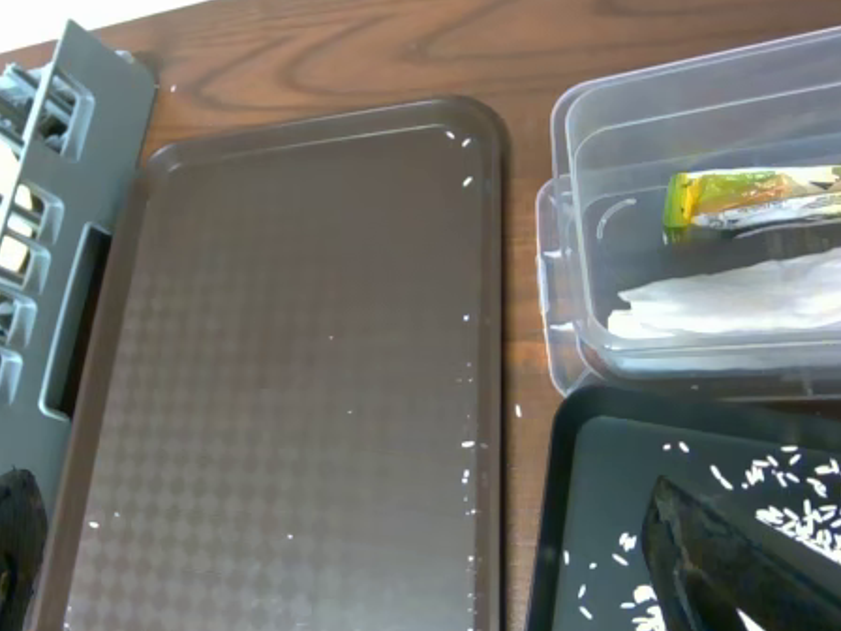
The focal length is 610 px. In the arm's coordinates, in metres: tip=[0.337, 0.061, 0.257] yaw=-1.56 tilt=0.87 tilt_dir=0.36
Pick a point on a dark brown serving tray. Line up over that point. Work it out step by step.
Dark brown serving tray: pixel (276, 515)
Where the gripper would land: (525, 538)
Error right in the picture ~ -0.146 m
Error up in the picture ~ 0.013 m
Picture right, in the arm's axes = (cos(yaw), sin(yaw)) = (cos(-1.56), sin(-1.56)) = (0.011, -1.000)
Picture up, in the arm's axes = (-sin(yaw), cos(yaw)) = (1.000, 0.011)
Move = error right * picture right + error up * picture up = -0.146 * (0.011, -1.000) + 0.013 * (1.000, 0.011) = (0.011, 0.146) m
New position = tip + move = (0.337, 0.061) + (0.011, 0.146) = (0.348, 0.207) m
Distance to move = sqrt(0.011**2 + 0.146**2) = 0.146 m
Lined up before moving (within 0.02 m)? 0.146 >= 0.02, so no
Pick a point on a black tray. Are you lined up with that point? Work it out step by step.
Black tray: pixel (614, 425)
Where the gripper would land: (525, 538)
Error right in the picture ~ 0.052 m
Error up in the picture ~ 0.055 m
Picture right, in the arm's axes = (cos(yaw), sin(yaw)) = (cos(-1.56), sin(-1.56)) = (0.011, -1.000)
Picture up, in the arm's axes = (-sin(yaw), cos(yaw)) = (1.000, 0.011)
Move = error right * picture right + error up * picture up = 0.052 * (0.011, -1.000) + 0.055 * (1.000, 0.011) = (0.056, -0.051) m
New position = tip + move = (0.337, 0.061) + (0.056, -0.051) = (0.393, 0.010) m
Distance to move = sqrt(0.056**2 + (-0.051)**2) = 0.076 m
Lined up (within 0.02 m)? 0.076 >= 0.02, so no
